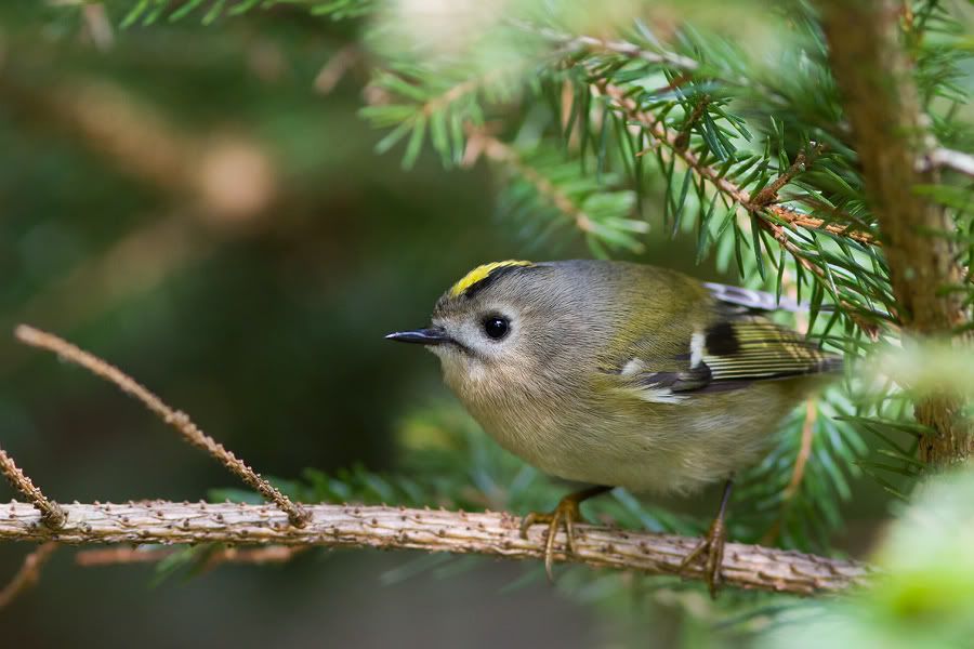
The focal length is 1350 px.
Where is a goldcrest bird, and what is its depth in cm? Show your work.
Pixel: (620, 376)
Edge pixels: (390, 334), (789, 409)
Span in pixels = √((789 − 390)² + (409 − 334)²) = 406 px
Real span ≈ 6.7 cm
Depth = focal length × real span / span in pixels = 1350 × 6.7 / 406 = 22.3 cm
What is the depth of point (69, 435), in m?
0.30
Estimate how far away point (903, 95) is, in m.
0.14
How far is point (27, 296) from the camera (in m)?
0.25
